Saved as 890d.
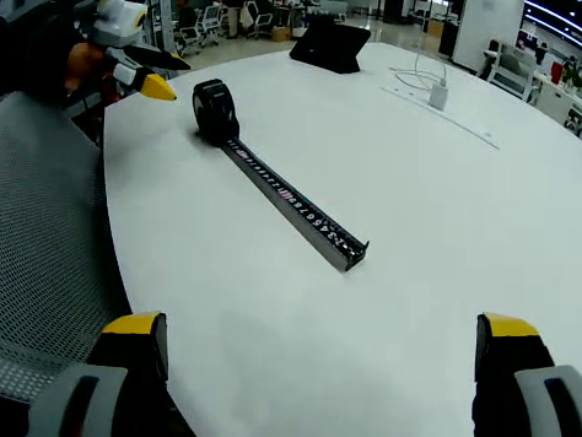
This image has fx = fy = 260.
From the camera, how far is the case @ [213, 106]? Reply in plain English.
The case @ [213, 106] has a depth from the camera of 316 mm.
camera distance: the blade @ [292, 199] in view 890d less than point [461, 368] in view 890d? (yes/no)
No.
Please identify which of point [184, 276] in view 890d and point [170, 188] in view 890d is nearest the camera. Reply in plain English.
Comparing point [184, 276] in view 890d and point [170, 188] in view 890d, the smaller distance from the camera belongs to point [184, 276] in view 890d.
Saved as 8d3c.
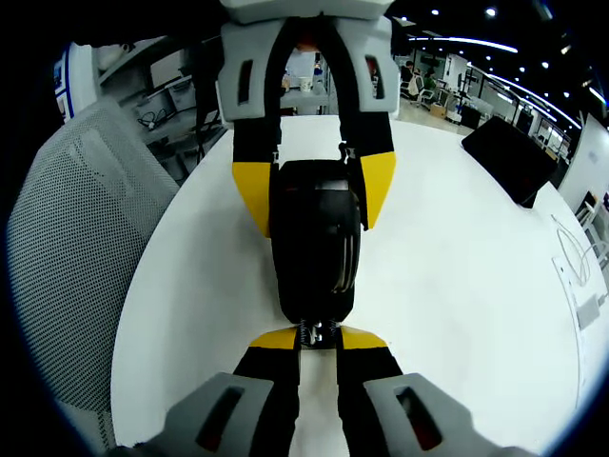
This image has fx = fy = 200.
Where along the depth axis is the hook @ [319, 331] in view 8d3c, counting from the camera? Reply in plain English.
From the lens, the hook @ [319, 331] in view 8d3c is about 109 mm away.
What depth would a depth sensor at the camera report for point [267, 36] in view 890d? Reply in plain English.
Along the camera's viewing axis, point [267, 36] in view 890d is 4279 mm out.
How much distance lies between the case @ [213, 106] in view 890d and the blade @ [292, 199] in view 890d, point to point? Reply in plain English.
The distance of the case @ [213, 106] in view 890d from the blade @ [292, 199] in view 890d is about 176 mm.
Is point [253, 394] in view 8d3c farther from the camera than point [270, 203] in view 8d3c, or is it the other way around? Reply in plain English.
Ranking point [253, 394] in view 8d3c and point [270, 203] in view 8d3c by depth, the farther comes out as point [270, 203] in view 8d3c.
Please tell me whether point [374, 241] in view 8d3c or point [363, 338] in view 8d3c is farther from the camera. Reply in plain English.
Between point [374, 241] in view 8d3c and point [363, 338] in view 8d3c, the more distant from the lens is point [374, 241] in view 8d3c.
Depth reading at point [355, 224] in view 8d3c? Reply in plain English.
The photo places point [355, 224] in view 8d3c at a depth of 89 mm.
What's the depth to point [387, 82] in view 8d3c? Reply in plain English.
Looking through the camera, point [387, 82] in view 8d3c is about 76 mm away.
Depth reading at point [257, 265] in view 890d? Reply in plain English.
From the look of it, point [257, 265] in view 890d is 230 mm from the camera.
